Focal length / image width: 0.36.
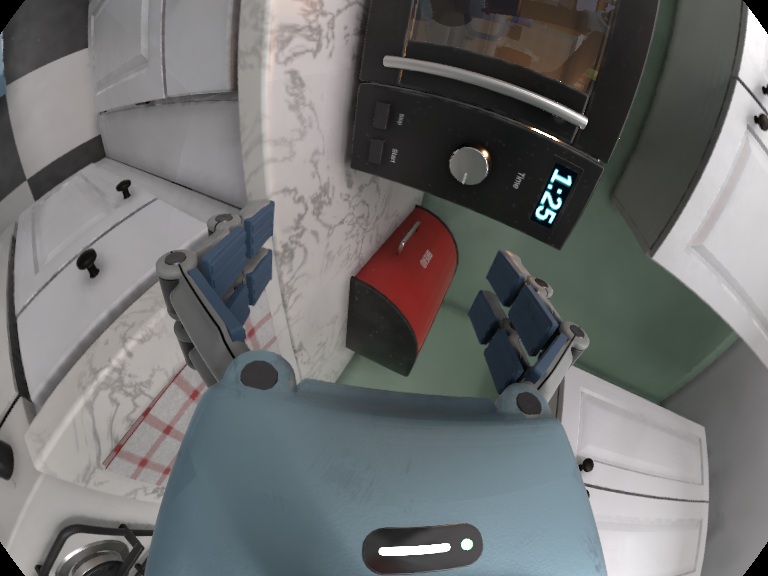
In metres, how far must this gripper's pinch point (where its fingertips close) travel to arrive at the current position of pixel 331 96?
0.218

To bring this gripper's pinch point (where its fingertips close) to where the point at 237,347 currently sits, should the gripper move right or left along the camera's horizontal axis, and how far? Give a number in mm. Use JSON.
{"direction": "left", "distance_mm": 34}

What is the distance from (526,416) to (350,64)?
1.111 ft

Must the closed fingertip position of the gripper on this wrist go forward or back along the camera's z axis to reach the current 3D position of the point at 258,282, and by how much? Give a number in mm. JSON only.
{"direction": "back", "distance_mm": 19}

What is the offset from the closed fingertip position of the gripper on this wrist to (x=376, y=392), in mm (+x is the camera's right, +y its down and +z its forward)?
(-1, 37, -91)

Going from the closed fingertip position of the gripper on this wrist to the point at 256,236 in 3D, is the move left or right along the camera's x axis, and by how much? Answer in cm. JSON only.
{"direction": "left", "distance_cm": 5.5}

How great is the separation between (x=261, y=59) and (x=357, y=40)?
0.136m

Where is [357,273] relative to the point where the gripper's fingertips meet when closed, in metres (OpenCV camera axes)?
(-0.053, -0.016, 0.416)

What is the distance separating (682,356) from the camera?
647 mm

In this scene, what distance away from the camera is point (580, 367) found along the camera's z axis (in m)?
0.937

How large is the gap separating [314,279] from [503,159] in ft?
0.984

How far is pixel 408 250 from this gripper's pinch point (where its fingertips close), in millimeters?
511

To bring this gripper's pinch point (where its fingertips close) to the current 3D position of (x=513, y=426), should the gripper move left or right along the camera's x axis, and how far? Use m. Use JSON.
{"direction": "right", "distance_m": 0.029}

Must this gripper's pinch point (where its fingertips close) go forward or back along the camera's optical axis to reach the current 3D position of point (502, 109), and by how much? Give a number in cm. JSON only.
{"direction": "forward", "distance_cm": 6.0}

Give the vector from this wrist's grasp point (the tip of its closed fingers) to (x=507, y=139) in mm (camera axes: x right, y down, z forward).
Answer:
(121, -130, 76)

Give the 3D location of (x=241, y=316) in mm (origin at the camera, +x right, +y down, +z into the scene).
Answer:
(-63, 13, 112)

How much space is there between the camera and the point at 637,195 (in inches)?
16.28

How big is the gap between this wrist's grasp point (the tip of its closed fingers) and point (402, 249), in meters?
0.503

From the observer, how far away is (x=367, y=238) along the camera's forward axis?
542 millimetres

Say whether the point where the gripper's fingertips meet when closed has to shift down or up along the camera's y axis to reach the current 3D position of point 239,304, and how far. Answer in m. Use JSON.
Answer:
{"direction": "down", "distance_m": 0.021}
